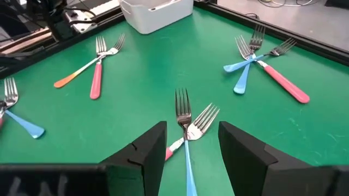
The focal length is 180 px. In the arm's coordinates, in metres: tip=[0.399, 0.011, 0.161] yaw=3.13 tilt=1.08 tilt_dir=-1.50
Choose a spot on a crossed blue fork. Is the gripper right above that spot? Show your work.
Crossed blue fork: at (186, 142)
Where the gripper would land: (205, 193)
Offset right in the picture ≈ -0.022 m
Offset up in the picture ≈ 0.071 m
Picture right, in the arm's axes = (cos(yaw), sin(yaw)) = (cos(3.13), sin(3.13)) = (-1.000, 0.012)
Picture up, in the arm's axes = (-sin(yaw), cos(yaw)) = (-0.012, -1.000)
Move = offset right × picture right + offset up × picture up = -0.022 × (-1.000, 0.012) + 0.071 × (-0.012, -1.000) = (0.021, -0.071) m
Target = tip + move = (0.399, 0.011) + (0.021, -0.071) = (0.420, -0.060) m
Distance to move = √(0.021² + (-0.071)²) = 0.074 m
Lined up (within 0.02 m)? 0.074 ≥ 0.02, so no
